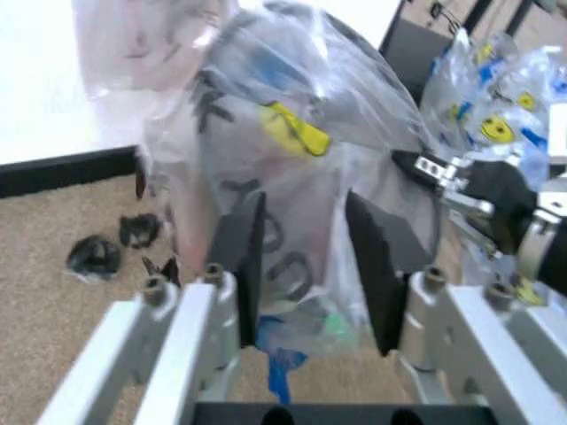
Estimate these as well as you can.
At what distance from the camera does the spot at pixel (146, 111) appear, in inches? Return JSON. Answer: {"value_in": 19.4}
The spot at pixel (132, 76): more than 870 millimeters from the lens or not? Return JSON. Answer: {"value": false}
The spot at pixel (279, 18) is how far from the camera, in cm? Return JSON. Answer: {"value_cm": 25.2}
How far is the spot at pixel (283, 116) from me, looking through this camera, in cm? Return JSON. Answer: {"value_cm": 22.7}
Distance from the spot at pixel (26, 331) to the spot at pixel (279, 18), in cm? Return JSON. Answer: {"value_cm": 44.3}
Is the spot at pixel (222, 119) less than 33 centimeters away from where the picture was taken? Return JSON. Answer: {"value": true}
